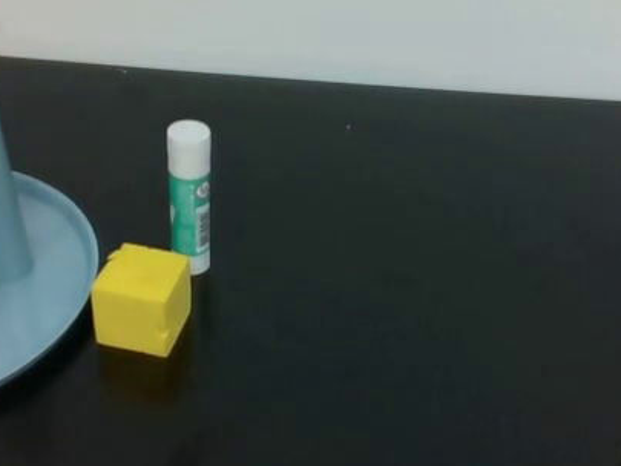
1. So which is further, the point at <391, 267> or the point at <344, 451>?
point at <391, 267>
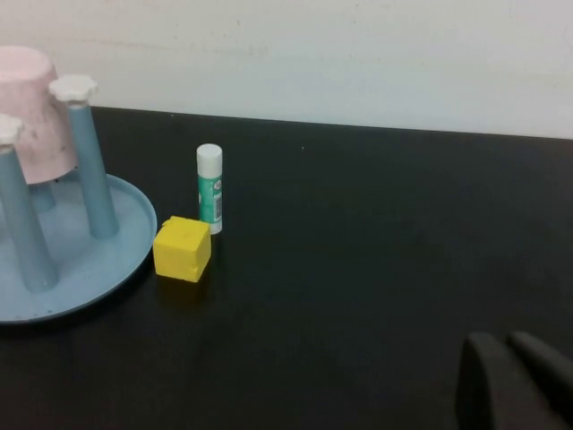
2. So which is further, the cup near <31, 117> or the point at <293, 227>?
point at <293, 227>
